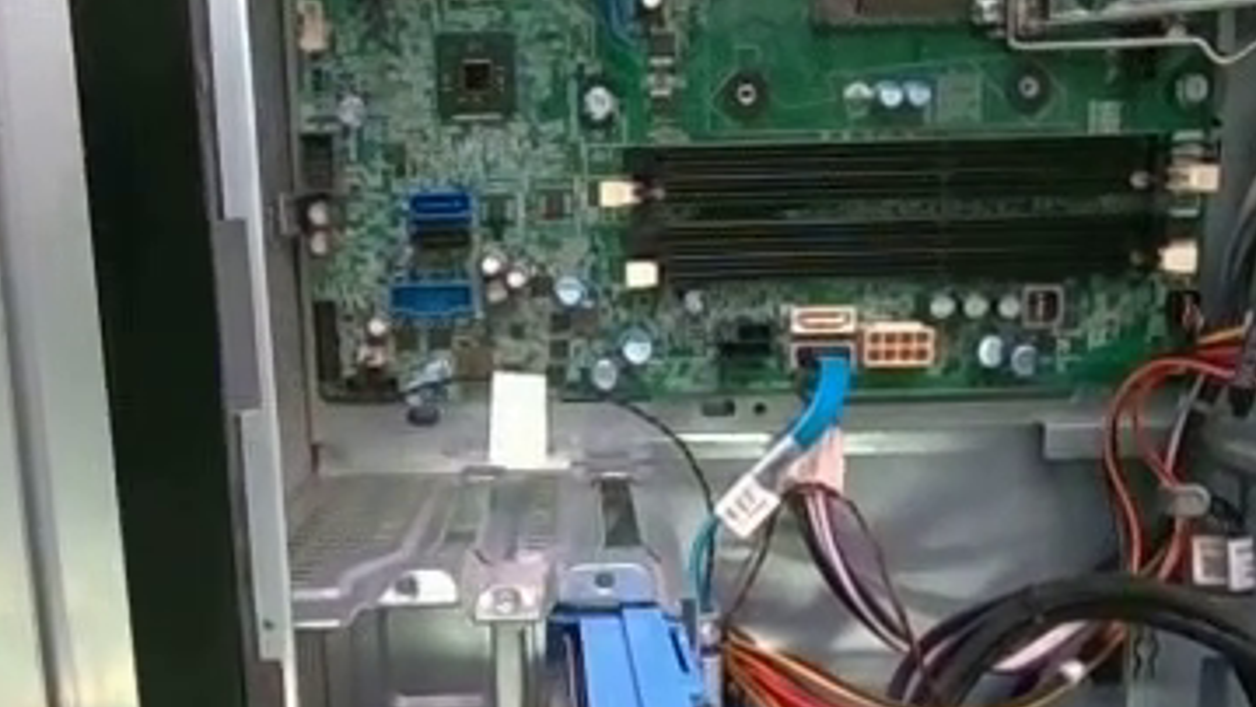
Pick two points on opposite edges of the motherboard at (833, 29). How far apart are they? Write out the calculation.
Physical size ~ 22.7 cm
Edge pixels: (292, 29), (1184, 29)
Size in the image = 1184 - 292 = 892 px
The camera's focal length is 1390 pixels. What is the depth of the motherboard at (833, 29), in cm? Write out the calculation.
Distance from the camera = focal length * physical size / size in the image = 1390 * 22.7 / 892 = 35.4 cm
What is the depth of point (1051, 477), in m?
0.40
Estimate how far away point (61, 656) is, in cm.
42.1
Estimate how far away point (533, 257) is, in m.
0.37
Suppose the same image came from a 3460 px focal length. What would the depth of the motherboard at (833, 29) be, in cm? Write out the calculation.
Distance from the camera = focal length * physical size / size in the image = 3460 * 22.7 / 892 = 88.1 cm
